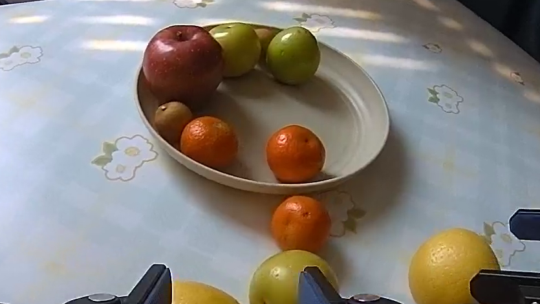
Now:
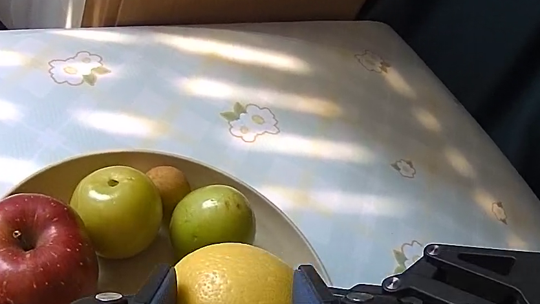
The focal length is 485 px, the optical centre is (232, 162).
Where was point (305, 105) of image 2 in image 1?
[353, 13]
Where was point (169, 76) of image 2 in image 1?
[255, 1]
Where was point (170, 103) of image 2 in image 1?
[258, 14]
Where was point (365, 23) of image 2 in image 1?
out of view
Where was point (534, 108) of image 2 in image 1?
out of view
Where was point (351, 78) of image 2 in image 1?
[388, 1]
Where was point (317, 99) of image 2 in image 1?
[361, 11]
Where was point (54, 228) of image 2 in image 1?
[199, 33]
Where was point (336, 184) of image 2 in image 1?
[380, 53]
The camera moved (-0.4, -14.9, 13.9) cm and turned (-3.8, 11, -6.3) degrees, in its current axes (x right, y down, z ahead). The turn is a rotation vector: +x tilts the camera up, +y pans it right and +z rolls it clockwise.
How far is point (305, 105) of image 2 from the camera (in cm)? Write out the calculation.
Same point in image 1: (353, 13)
Lens distortion: too large to triangulate
Depth by eye ≈ 40.0 cm
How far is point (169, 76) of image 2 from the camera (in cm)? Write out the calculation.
Same point in image 1: (255, 1)
Lens distortion: too large to triangulate
Depth by eye ≈ 36.8 cm
